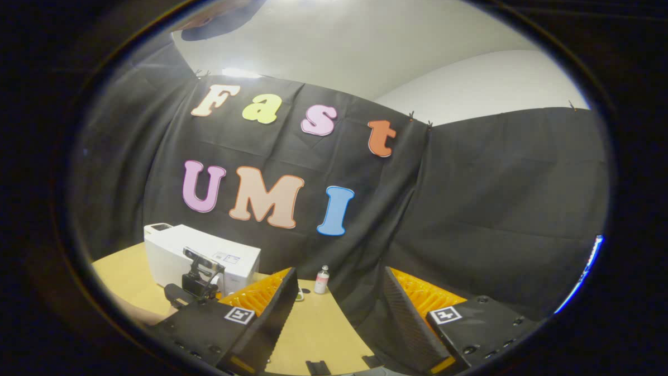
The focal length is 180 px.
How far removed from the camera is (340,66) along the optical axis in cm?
191.2

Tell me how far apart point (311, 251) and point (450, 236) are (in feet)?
2.510

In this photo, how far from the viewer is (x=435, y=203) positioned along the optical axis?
89.7 cm

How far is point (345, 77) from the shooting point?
214.6 cm

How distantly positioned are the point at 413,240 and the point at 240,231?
38.38 inches

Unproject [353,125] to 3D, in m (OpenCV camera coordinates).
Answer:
(0.119, -0.454, 1.085)

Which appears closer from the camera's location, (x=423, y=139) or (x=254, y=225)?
(x=254, y=225)

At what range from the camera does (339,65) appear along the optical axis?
190.1 centimetres

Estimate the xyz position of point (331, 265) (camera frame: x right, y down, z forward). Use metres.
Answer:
(-0.019, 0.522, 0.990)

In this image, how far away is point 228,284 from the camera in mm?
422

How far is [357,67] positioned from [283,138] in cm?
186.9

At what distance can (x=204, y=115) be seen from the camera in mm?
753

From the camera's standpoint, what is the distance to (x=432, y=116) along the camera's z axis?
1329mm

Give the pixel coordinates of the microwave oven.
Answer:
(168,256)

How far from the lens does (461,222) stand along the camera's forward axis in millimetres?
702

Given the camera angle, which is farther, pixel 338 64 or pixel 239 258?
pixel 338 64

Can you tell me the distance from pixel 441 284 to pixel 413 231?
406 millimetres

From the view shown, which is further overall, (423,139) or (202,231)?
(423,139)
